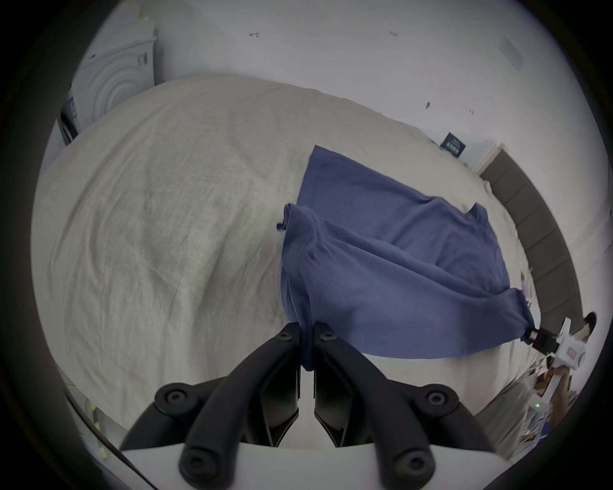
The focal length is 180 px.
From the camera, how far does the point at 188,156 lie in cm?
22.3

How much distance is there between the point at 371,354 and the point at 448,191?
0.504 m

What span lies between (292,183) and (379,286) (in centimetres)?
17.4

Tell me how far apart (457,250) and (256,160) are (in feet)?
1.293

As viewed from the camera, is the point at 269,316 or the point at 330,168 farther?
the point at 330,168

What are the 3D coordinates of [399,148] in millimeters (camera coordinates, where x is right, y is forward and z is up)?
(279, 449, 294)

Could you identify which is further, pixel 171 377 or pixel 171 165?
pixel 171 165

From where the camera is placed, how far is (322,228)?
0.192 meters

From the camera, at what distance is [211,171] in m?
0.219

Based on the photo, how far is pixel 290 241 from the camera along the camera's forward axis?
168mm

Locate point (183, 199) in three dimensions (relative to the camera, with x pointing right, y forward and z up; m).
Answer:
(-0.154, 0.187, 0.057)

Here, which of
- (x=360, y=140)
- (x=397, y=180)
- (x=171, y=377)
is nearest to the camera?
(x=171, y=377)

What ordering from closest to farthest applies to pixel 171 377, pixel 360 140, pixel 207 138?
pixel 171 377, pixel 207 138, pixel 360 140

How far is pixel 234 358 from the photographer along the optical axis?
0.127 meters

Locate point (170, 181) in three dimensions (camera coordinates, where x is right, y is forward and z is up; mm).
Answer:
(-190, 194, 89)

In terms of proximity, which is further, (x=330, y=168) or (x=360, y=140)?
(x=360, y=140)

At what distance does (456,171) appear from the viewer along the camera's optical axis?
572mm

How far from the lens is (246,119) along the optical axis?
1.028 feet

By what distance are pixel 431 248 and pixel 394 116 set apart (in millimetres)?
926

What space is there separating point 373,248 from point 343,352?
0.145m

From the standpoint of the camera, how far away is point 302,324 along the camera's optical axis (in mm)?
111

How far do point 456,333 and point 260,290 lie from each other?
0.275 meters

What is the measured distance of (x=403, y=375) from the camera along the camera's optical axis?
0.496ft
